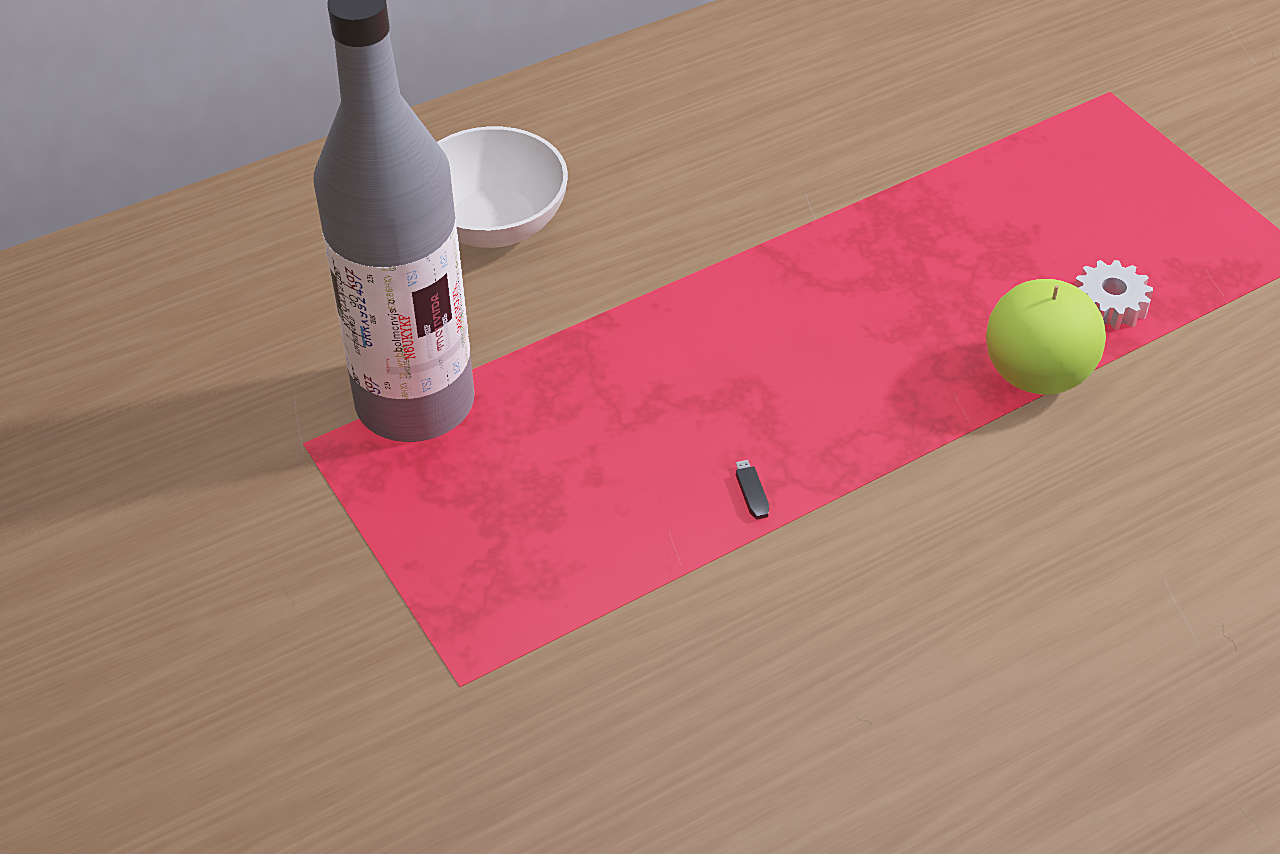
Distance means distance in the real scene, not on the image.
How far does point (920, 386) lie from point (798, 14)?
39.4 centimetres

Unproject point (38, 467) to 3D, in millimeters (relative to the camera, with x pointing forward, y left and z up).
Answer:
(1137, 369, -25)

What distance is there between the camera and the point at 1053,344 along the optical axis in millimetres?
1122

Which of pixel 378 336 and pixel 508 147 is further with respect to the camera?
pixel 508 147

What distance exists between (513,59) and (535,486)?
59.4 centimetres

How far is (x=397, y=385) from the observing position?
110.9cm

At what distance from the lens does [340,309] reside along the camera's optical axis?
42.71 inches

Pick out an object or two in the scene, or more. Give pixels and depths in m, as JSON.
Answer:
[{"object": "bowl", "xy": [503, 184], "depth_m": 1.296}, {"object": "bottle", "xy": [391, 242], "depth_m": 1.022}]

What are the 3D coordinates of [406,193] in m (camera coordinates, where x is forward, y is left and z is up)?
(1.006, 0.127, 0.127)

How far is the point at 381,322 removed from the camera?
1.07 m

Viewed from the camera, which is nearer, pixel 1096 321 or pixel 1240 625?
pixel 1240 625

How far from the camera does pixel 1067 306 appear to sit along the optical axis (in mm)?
1129

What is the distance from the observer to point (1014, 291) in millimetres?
1148

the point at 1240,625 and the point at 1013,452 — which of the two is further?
the point at 1013,452

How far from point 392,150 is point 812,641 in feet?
1.18

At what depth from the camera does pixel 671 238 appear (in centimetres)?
126.8

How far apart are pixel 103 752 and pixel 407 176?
0.35 m

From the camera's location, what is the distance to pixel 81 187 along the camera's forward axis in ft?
4.79
